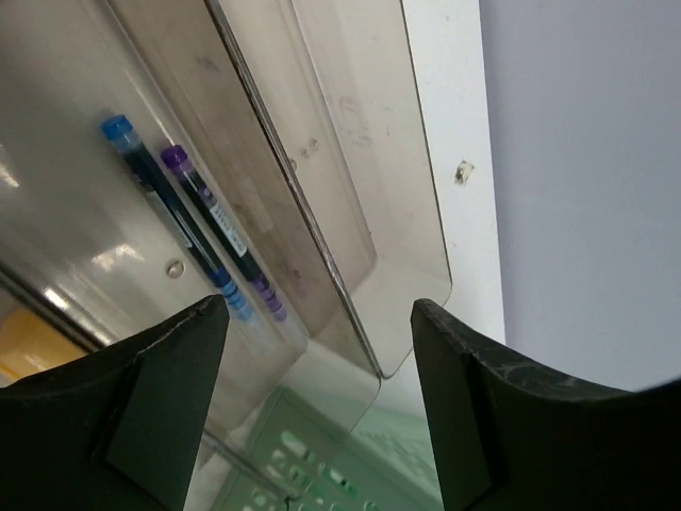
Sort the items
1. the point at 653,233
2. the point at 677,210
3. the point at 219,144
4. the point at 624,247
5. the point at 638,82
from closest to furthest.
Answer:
the point at 219,144 < the point at 638,82 < the point at 677,210 < the point at 653,233 < the point at 624,247

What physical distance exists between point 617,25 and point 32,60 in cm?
32.3

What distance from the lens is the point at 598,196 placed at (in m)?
0.37

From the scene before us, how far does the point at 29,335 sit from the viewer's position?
140 mm

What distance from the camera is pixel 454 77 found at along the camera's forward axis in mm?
309

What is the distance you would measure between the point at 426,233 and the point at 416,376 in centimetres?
22.0

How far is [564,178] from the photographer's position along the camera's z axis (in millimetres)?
376

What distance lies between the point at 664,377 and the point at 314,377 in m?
0.46

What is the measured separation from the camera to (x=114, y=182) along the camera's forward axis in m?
0.16

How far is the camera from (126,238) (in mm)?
166

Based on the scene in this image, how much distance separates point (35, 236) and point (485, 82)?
348 mm

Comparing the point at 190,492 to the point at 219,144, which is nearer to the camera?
the point at 219,144

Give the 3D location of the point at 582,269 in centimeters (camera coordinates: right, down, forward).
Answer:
(26.8, 1.1, 44.4)

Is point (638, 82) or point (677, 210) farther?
point (677, 210)

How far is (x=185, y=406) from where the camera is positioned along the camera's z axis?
11.2 cm

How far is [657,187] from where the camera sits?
0.33 meters

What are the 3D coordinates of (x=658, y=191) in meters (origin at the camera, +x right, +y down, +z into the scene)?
(0.260, -0.055, 0.329)

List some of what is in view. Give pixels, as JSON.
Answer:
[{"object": "clear plastic compartment tray", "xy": [351, 212]}]
